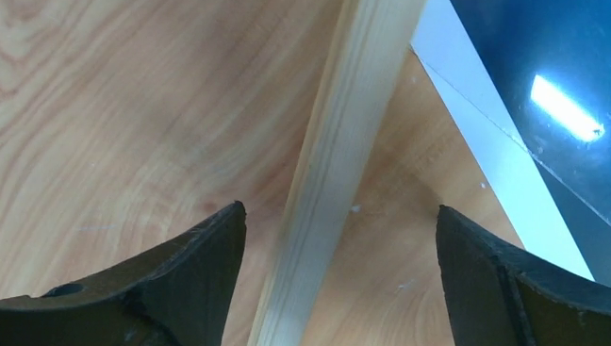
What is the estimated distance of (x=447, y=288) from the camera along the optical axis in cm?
13.0

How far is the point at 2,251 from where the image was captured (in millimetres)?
200

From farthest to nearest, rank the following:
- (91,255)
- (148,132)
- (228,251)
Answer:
(91,255) > (148,132) > (228,251)

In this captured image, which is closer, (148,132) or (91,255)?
(148,132)

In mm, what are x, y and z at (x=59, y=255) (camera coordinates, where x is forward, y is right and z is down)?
(194, -110, 37)

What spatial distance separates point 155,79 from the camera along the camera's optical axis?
15.0cm

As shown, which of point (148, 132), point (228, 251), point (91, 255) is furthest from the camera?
point (91, 255)

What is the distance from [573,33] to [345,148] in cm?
7.5

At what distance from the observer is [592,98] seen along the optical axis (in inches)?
4.63

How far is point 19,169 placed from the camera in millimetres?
179

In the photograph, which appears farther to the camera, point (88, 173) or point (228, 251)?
point (88, 173)

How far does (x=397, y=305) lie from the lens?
16.9 centimetres

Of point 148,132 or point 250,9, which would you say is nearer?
point 250,9

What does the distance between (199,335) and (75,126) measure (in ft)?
0.341

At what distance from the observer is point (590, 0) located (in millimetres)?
106

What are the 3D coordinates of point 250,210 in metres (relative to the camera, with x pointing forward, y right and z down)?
(0.164, -0.021, 0.015)

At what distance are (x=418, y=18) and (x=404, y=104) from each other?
32mm

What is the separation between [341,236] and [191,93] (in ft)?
0.253

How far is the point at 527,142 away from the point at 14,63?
0.186 metres

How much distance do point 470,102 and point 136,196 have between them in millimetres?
134

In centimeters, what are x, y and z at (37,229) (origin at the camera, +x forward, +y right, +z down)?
(19.1, -11.8, 2.5)

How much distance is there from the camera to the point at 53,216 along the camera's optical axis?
0.186 metres

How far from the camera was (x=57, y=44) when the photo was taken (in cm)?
15.2
